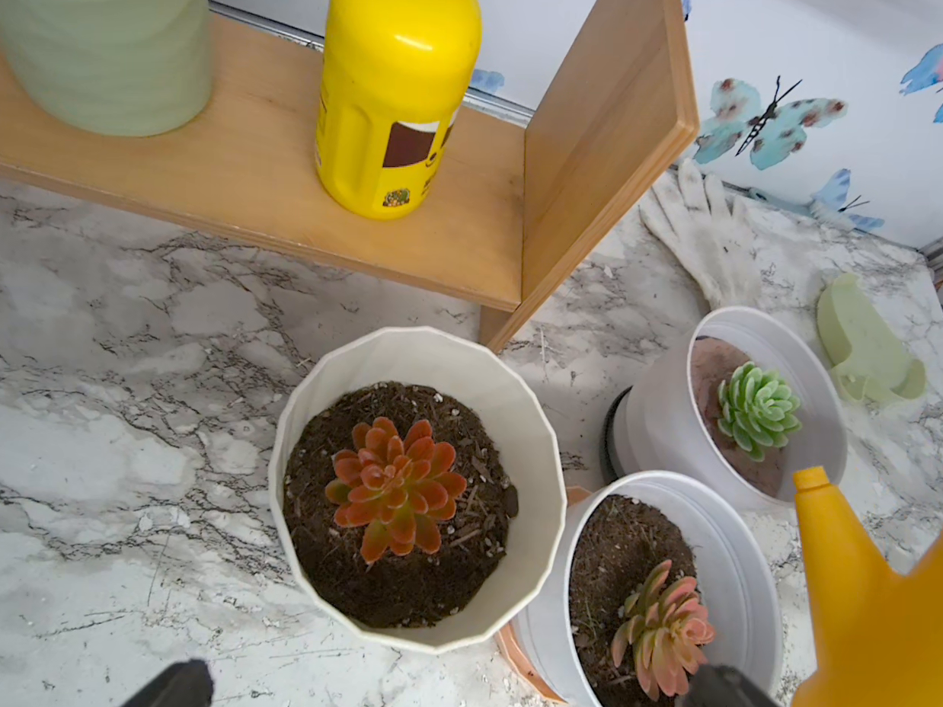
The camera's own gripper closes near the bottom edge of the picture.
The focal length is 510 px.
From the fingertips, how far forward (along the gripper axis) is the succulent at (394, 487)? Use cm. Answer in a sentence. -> The forward offset of the succulent at (394, 487) from the gripper's fingertips along the gripper's axis is 13.2 cm.
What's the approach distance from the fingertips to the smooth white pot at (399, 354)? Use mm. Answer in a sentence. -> Looking down the gripper's axis, the fingertips are behind the smooth white pot at (399, 354) by 187 mm.
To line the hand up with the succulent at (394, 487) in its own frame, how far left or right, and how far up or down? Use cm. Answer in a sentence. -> Aligning the claw with the succulent at (394, 487) in the gripper's own frame takes 2.5 cm left and 5.3 cm down.
